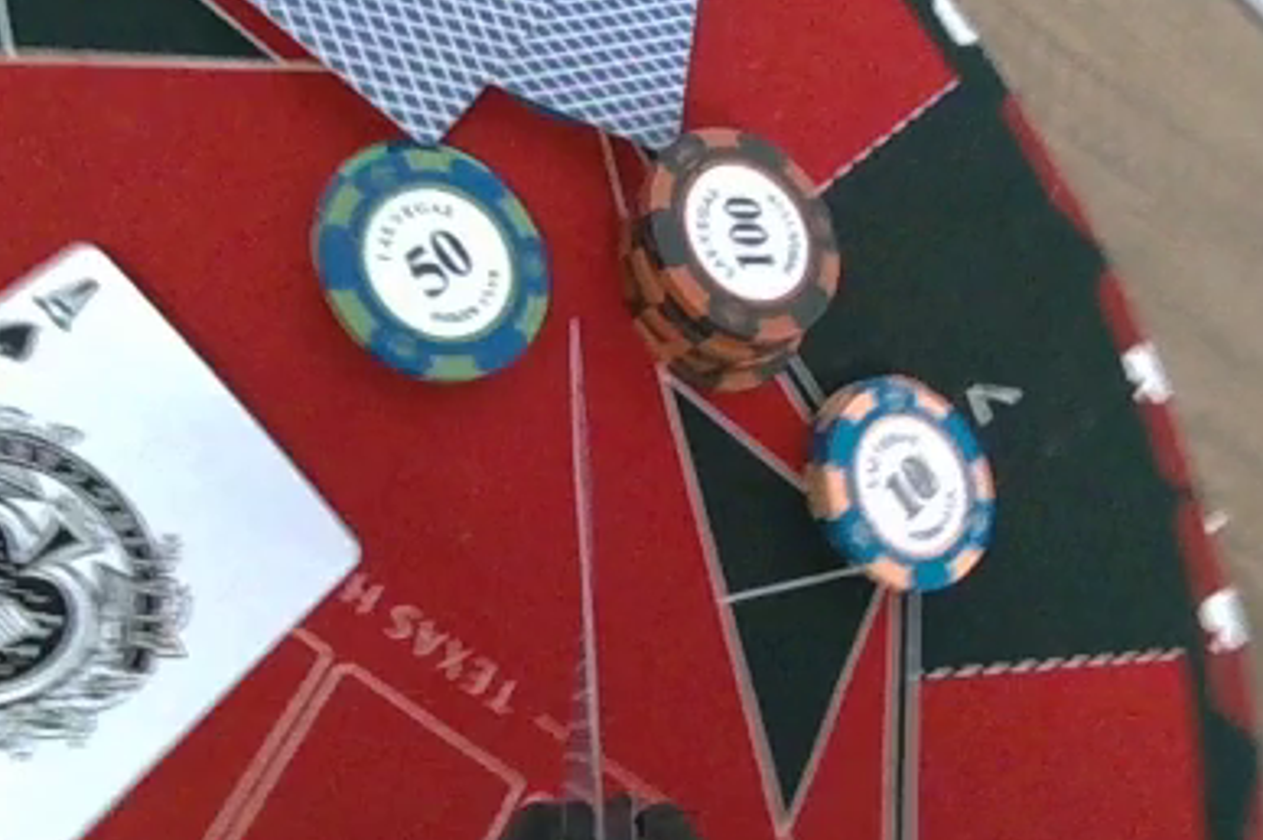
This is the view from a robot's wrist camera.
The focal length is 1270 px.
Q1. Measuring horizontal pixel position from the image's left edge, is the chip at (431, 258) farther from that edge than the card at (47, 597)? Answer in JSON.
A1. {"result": "yes"}

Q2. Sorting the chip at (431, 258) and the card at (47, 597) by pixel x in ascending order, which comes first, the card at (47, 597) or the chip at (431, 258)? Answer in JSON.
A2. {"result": "the card"}

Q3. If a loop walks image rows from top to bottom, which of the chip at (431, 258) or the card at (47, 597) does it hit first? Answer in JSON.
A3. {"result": "the chip"}

